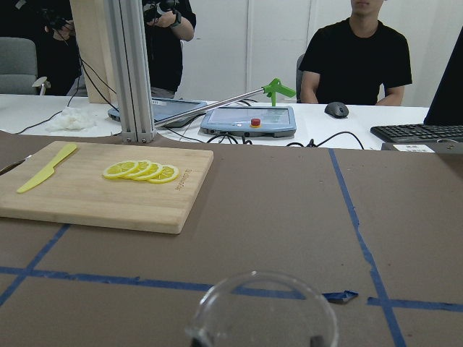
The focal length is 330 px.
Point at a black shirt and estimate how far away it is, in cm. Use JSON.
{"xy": [352, 64], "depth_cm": 159.2}
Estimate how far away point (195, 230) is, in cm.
45.0
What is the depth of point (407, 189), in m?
0.548
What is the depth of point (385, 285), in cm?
36.6
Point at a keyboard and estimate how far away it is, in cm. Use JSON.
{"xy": [410, 133], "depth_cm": 99.7}
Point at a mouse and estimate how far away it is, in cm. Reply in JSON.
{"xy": [336, 110], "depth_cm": 119.6}
